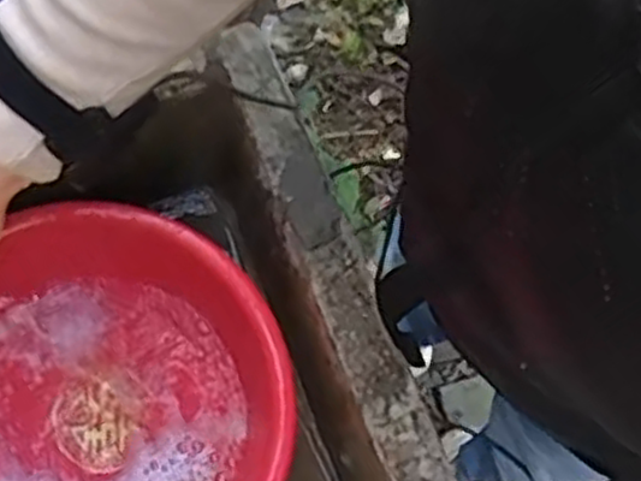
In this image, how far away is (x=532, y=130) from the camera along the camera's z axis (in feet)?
0.74

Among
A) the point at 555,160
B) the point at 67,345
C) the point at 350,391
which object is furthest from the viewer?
the point at 67,345

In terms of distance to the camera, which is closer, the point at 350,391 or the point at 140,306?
the point at 350,391

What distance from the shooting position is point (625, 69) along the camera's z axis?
20.1cm

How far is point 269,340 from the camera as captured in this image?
712mm

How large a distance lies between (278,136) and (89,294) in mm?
258

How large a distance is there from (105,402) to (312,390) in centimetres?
19.4

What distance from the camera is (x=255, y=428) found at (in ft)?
2.50

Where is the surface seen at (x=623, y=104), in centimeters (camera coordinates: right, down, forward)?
(6.6, -3.0, 20.2)

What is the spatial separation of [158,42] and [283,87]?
0.30 meters

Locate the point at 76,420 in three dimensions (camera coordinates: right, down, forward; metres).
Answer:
(-0.226, 0.166, 0.777)

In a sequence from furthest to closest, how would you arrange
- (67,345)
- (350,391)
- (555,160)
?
(67,345), (350,391), (555,160)

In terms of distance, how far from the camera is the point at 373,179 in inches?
55.53

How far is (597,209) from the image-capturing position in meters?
0.21

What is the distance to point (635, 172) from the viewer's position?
0.20m

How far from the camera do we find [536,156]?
0.742 ft

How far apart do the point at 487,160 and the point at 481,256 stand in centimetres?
4.6

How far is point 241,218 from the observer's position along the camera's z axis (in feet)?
2.73

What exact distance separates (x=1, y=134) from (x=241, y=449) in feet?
1.43

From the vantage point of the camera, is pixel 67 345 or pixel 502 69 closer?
pixel 502 69

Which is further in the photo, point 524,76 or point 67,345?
point 67,345

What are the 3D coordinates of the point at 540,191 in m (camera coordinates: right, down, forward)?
(0.055, -0.012, 0.227)

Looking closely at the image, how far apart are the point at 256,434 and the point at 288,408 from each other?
0.08 meters
